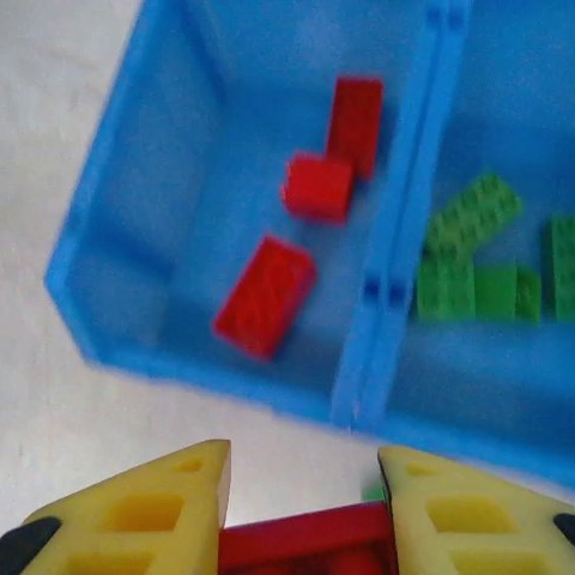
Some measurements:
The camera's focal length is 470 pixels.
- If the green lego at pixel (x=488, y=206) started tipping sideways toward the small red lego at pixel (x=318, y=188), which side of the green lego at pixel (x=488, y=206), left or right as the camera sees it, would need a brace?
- left
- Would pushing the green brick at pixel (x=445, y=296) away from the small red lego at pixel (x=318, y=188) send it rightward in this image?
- yes
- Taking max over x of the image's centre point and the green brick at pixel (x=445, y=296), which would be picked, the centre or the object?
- the object
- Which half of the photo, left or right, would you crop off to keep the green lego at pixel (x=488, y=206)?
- left
